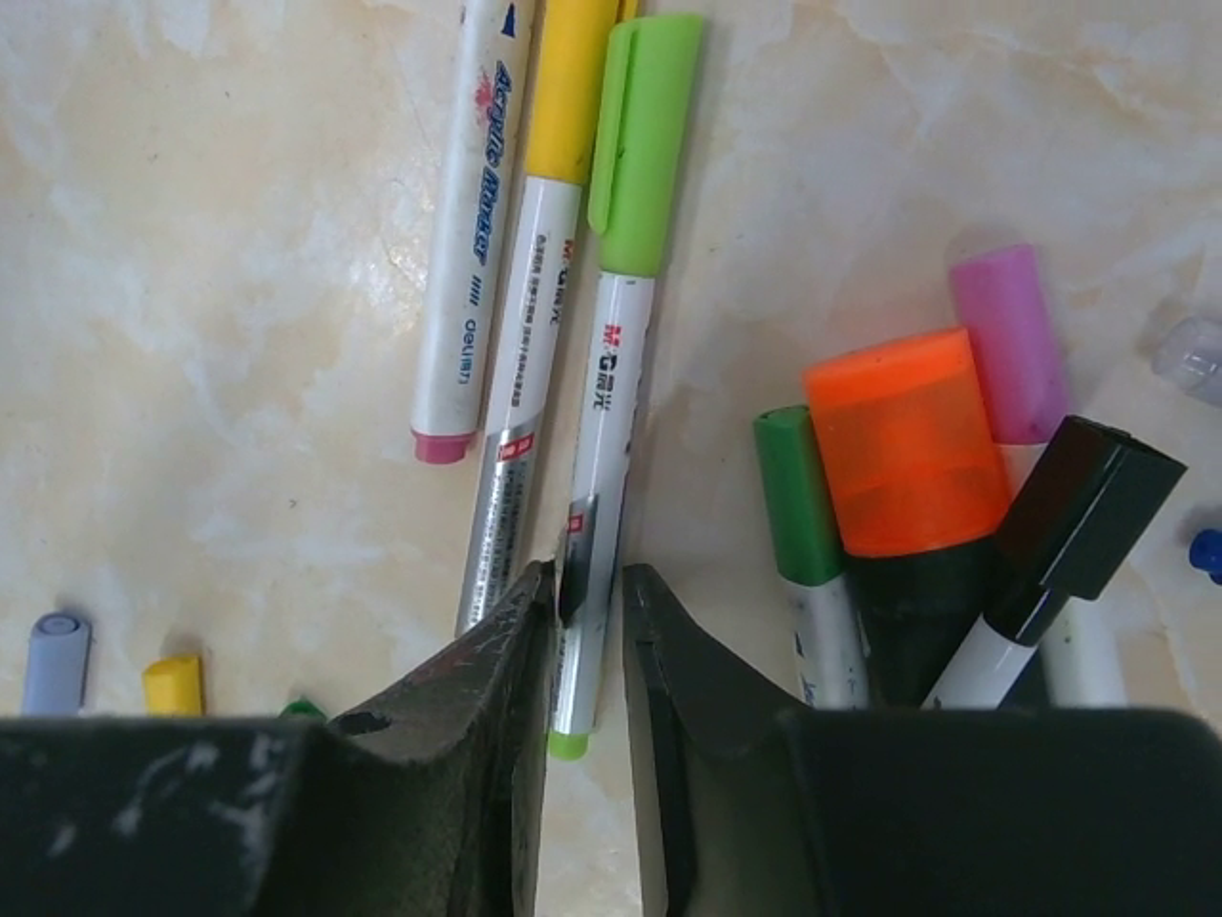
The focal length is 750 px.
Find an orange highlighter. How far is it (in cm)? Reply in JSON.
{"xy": [907, 440], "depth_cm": 11.7}
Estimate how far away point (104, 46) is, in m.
0.151
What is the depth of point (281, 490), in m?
0.169
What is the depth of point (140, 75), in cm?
15.1
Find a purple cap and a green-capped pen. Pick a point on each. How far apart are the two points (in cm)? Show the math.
Purple cap: at (1003, 325), depth ≈ 11.3 cm
Green-capped pen: at (799, 497), depth ≈ 12.9 cm
Difference across the image ≈ 3.8 cm
Depth difference = 12.9 − 11.3 = 1.6 cm
Total distance = √(difference across the image² + depth difference²) = √(3.8² + 1.6²) = 4.1 cm
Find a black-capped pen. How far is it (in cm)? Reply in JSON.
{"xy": [1079, 507], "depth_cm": 10.4}
